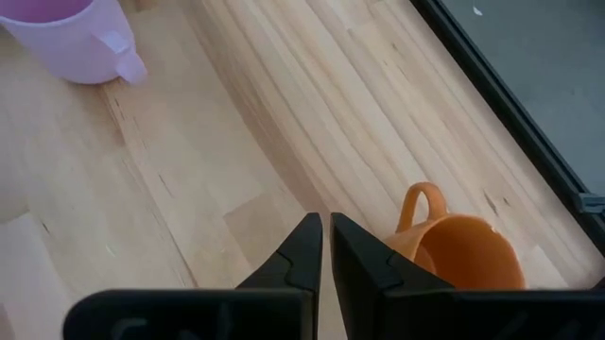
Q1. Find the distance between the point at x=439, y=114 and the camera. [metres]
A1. 0.360

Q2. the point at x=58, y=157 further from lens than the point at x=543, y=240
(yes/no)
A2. No.

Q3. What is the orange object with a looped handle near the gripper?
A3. It is an orange mug.

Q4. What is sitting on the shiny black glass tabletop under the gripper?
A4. The tabletop is light wood, not black glass.

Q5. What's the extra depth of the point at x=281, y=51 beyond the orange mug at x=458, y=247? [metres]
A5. 0.086

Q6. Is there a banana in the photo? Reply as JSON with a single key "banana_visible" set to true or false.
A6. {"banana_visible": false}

